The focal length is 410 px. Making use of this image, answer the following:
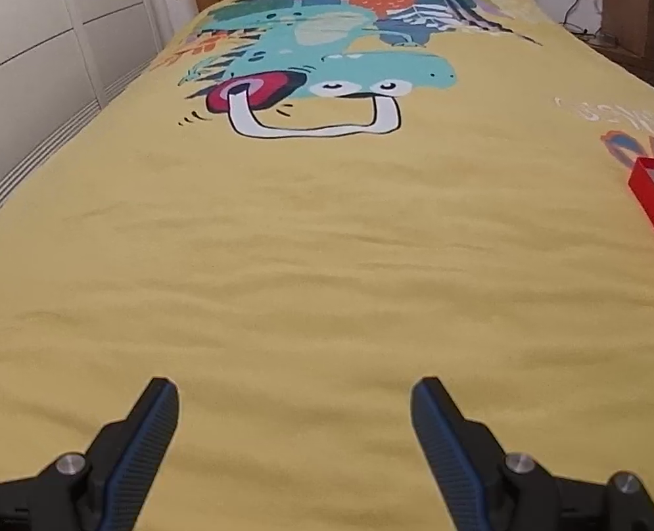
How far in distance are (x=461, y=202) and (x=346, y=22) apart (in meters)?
0.95

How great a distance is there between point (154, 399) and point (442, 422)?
0.242 feet

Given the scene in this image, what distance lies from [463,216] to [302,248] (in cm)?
15.3

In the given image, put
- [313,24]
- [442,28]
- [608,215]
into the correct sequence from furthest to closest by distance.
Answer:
[313,24], [442,28], [608,215]

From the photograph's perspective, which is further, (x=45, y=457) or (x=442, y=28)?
(x=442, y=28)

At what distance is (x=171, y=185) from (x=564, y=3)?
2.06 metres

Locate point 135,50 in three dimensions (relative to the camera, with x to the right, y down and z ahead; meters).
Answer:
(-0.841, -0.981, 1.479)

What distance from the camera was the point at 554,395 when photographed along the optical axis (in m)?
0.23

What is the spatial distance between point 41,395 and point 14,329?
0.388 ft

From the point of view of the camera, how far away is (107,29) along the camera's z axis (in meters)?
1.25

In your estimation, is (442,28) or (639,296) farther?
(442,28)

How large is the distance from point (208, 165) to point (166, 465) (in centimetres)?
37.3

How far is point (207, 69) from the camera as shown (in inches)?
32.48

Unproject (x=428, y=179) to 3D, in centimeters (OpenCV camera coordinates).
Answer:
(10.6, -9.0, 40.7)

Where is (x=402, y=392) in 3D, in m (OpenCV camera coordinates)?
(0.050, 0.082, 0.250)

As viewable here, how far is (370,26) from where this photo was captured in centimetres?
99.8

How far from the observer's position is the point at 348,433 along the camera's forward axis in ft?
0.77

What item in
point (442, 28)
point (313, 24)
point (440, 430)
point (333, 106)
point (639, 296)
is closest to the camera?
point (440, 430)

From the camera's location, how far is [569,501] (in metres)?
0.06

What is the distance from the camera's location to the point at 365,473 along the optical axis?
21.5 centimetres

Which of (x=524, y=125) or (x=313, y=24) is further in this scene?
(x=313, y=24)

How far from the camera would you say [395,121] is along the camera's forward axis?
0.50 meters

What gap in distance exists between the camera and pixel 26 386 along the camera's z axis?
275mm
